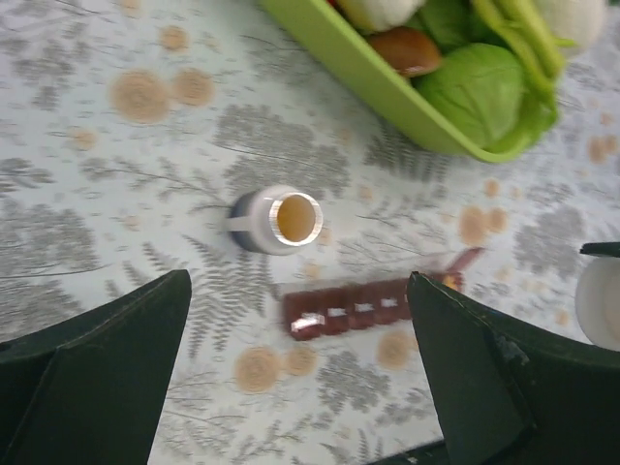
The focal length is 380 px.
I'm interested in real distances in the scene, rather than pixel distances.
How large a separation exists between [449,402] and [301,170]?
26.0 centimetres

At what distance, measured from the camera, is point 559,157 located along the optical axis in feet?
1.677

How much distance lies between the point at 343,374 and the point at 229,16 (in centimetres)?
33.3

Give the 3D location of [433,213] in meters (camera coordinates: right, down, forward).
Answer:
(0.142, -0.024, 0.411)

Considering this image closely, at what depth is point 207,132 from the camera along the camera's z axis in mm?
306

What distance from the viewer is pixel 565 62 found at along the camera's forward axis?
338 millimetres

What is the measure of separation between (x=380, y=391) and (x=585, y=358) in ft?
1.126

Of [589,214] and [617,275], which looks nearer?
[617,275]

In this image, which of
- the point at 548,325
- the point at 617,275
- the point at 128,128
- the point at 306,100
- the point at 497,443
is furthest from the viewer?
the point at 548,325

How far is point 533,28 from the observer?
0.308m

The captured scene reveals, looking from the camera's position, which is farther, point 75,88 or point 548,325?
point 548,325

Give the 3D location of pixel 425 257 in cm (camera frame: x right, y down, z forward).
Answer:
(13.2, 2.3, 40.6)

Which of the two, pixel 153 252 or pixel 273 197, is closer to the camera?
pixel 273 197

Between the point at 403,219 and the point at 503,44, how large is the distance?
0.583 ft

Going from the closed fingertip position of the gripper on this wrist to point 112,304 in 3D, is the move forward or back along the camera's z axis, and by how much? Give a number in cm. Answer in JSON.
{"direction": "back", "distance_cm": 4.4}

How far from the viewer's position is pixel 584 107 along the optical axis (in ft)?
1.764

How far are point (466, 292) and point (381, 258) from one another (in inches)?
5.04

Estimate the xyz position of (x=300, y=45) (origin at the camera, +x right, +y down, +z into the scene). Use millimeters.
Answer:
(-1, -173, 342)

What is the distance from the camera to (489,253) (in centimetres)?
45.1

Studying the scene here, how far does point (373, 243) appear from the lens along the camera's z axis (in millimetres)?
377

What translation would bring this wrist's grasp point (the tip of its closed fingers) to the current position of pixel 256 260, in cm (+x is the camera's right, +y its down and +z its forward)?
(-3.8, 0.2, 17.4)

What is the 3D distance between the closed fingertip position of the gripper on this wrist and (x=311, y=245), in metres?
0.198

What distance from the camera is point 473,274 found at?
43.8 centimetres

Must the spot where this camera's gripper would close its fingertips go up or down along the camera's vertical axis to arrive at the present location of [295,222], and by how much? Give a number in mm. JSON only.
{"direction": "up", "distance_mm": 27}

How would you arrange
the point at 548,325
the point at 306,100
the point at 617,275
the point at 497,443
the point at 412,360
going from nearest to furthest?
the point at 497,443, the point at 617,275, the point at 306,100, the point at 412,360, the point at 548,325

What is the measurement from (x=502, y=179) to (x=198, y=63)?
14.56 inches

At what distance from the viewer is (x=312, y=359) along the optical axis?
34.7cm
